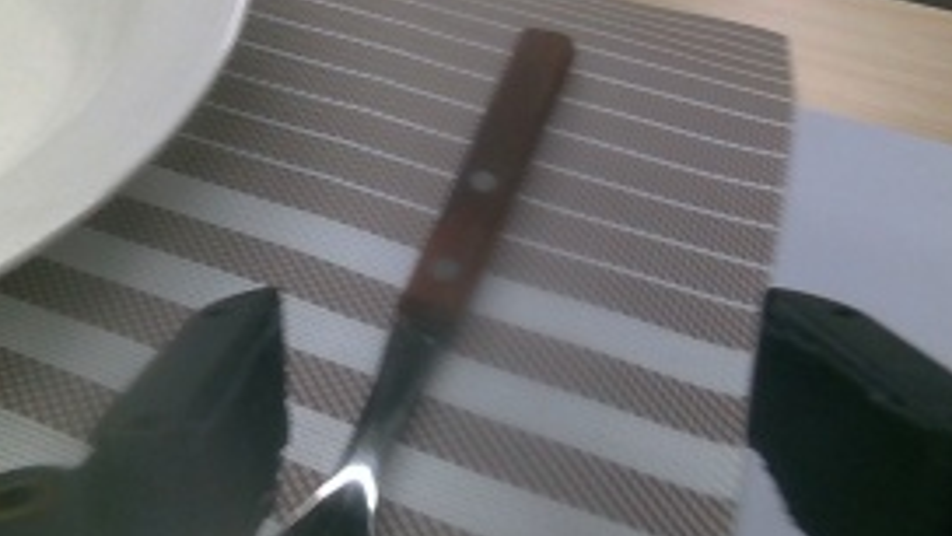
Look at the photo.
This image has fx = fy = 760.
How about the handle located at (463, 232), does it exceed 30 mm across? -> no
